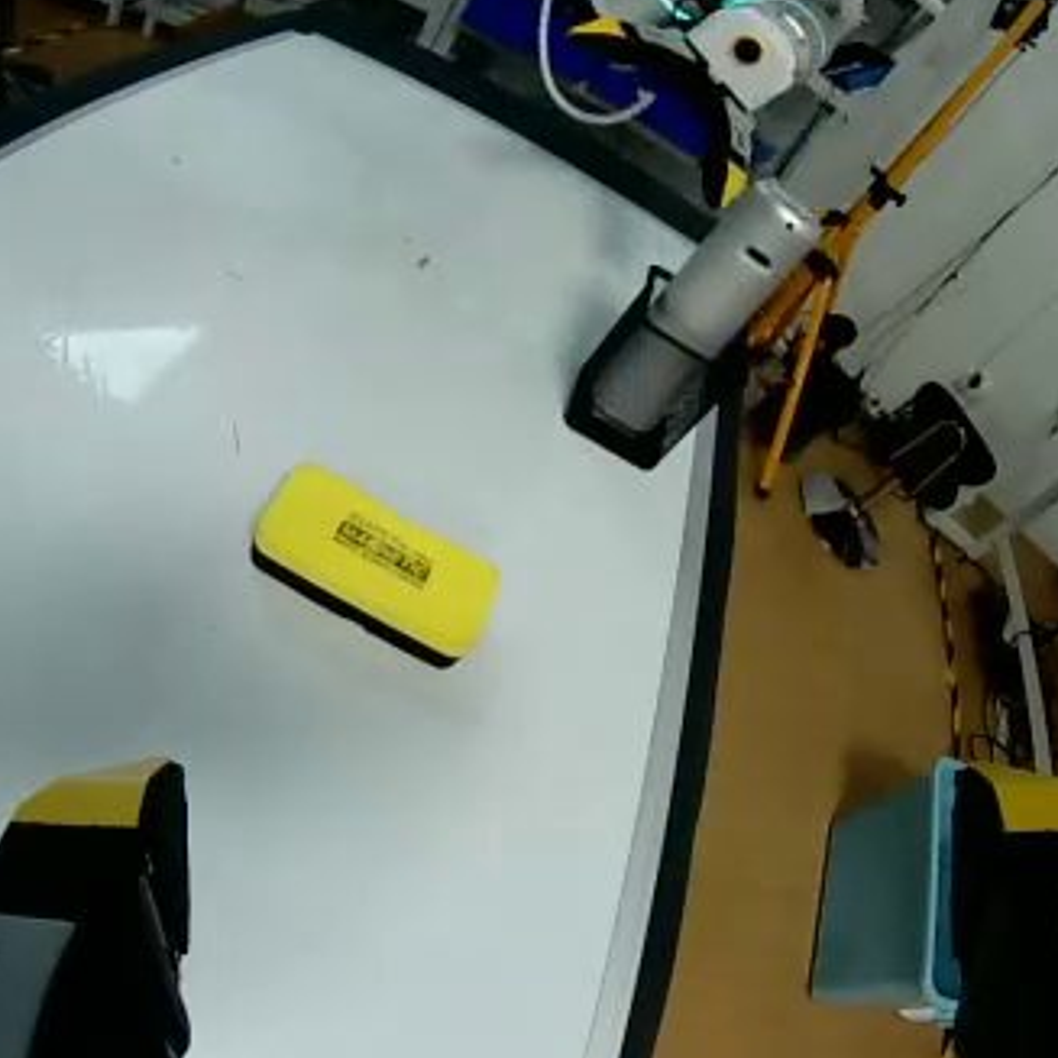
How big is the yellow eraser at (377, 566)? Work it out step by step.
Real size: about 11.2 cm
Edges: (267, 504), (484, 627)
Size in the image = sqrt((484 - 267)^2 + (627 - 504)^2) = 249 px
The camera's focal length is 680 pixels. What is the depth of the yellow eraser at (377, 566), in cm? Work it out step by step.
Distance = focal length * real size / size in the image = 680 * 11.2 / 249 = 30.6 cm
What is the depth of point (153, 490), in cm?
27.6
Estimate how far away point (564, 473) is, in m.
0.419
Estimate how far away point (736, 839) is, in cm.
122.3
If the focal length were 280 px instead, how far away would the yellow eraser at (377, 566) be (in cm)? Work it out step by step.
Distance = focal length * real size / size in the image = 280 * 11.2 / 249 = 12.6 cm
